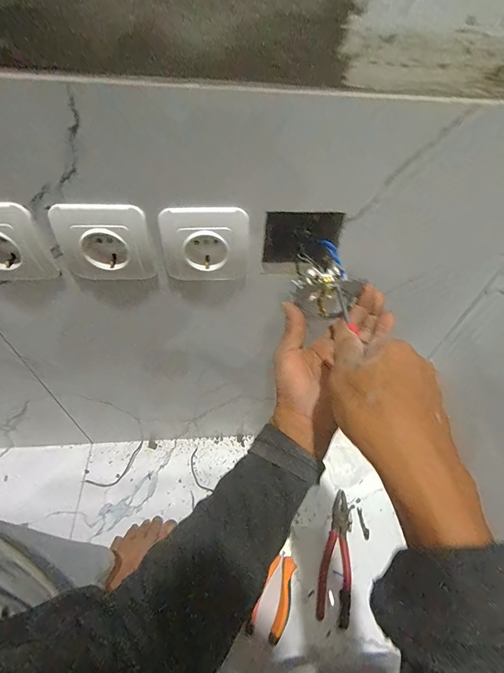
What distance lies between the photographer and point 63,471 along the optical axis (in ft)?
2.088

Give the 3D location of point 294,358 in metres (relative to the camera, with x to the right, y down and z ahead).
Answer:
(0.042, 0.022, 0.324)

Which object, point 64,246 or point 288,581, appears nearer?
point 64,246

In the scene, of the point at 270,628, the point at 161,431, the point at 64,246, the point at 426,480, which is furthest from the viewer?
the point at 161,431

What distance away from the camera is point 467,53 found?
0.764 ft

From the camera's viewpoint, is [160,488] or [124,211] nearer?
[124,211]

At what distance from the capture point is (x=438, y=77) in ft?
0.796

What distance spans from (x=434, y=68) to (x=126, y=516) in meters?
0.725

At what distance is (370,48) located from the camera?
223 mm

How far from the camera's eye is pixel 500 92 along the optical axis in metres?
0.254

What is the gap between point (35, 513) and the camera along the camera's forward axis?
22.83 inches

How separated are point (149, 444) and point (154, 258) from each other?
47.9 centimetres

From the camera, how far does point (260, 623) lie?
1.631 feet

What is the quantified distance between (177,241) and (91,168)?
8.6 cm

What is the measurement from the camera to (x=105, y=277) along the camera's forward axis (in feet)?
1.085

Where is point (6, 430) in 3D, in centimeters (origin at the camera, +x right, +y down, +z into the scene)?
(-44.5, 16.9, 58.9)

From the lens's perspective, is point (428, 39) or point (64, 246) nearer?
point (428, 39)

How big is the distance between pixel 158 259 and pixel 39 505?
55.2cm

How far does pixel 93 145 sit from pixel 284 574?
63.0 centimetres

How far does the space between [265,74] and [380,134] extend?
0.423 feet

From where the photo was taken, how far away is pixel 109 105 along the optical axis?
0.224 metres

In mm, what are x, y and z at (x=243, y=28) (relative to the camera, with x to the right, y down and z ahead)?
(-6, -201, 213)

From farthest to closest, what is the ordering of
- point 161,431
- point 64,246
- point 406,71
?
point 161,431, point 64,246, point 406,71
